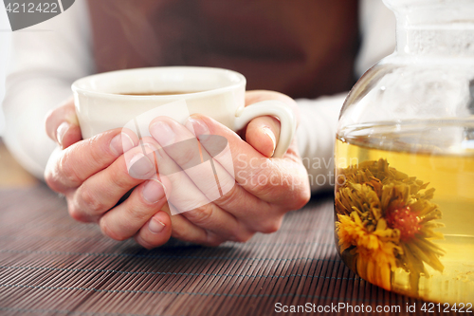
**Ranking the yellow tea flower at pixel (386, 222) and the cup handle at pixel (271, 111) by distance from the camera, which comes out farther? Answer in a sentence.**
In terms of distance to the camera, between the yellow tea flower at pixel (386, 222) and the cup handle at pixel (271, 111) the larger belongs to the cup handle.

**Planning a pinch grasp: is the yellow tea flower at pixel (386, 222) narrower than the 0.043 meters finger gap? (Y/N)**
N.

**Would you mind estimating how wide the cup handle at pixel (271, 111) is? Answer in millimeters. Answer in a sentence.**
The estimated width of the cup handle at pixel (271, 111) is 30 millimeters.

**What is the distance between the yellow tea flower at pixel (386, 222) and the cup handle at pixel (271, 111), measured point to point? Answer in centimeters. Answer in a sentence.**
The segment joining the yellow tea flower at pixel (386, 222) and the cup handle at pixel (271, 111) has a length of 8.8 centimeters.

